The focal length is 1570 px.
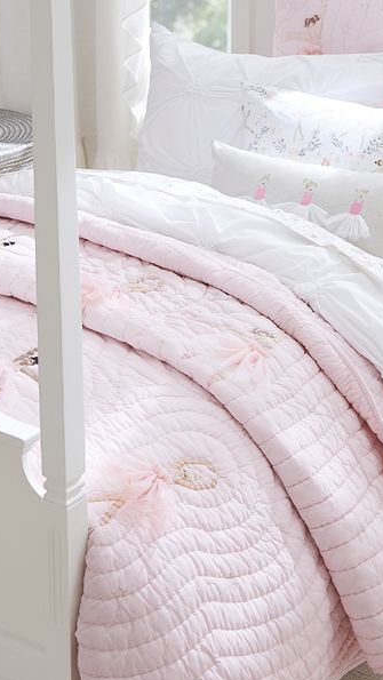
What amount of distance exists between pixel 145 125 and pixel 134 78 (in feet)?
1.71

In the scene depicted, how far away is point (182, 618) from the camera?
2105 mm

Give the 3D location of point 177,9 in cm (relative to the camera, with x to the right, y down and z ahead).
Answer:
(-4, -85, 400)

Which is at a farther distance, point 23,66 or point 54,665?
point 23,66

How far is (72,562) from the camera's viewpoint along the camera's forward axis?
2.10 meters

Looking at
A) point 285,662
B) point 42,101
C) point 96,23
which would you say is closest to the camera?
point 42,101

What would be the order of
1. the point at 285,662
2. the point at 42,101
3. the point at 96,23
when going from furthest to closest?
the point at 96,23
the point at 285,662
the point at 42,101

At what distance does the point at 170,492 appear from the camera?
219 cm

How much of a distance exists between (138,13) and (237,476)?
1784mm

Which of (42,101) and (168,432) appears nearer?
(42,101)

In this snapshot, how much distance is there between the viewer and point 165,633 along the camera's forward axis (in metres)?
2.08

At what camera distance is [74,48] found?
13.0ft

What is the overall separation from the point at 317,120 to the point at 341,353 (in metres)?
0.72

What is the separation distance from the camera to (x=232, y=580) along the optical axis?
2188 millimetres

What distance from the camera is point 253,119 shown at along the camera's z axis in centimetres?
311

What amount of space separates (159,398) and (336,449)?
285 mm

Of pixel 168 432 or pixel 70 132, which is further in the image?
pixel 168 432

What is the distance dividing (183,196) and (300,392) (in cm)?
53

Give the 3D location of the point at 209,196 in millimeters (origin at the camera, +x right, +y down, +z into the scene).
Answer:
(32, -254, 2774)

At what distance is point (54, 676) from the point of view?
2180 millimetres

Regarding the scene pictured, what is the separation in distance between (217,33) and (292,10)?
61 cm

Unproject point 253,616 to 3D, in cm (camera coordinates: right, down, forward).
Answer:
(8, 38, 219)

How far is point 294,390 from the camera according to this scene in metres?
2.40
